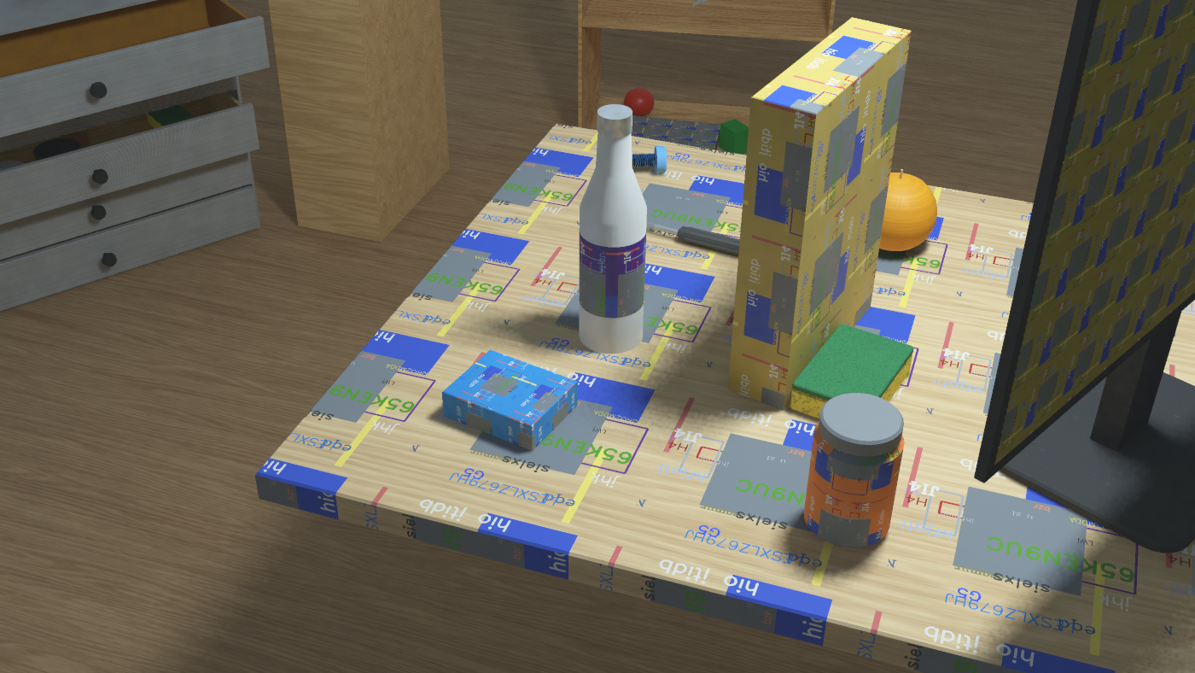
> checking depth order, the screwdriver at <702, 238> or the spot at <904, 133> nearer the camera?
Measured from the camera, the closer of the screwdriver at <702, 238> and the spot at <904, 133> is the screwdriver at <702, 238>.
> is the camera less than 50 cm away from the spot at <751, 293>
No
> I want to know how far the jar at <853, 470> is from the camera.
Looking through the camera, the jar at <853, 470> is about 101.5 cm away.
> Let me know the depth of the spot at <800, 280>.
The photo places the spot at <800, 280> at a depth of 113.4 cm.
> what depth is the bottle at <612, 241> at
The distance from the camera to the bottle at <612, 241> is 120.6 cm.
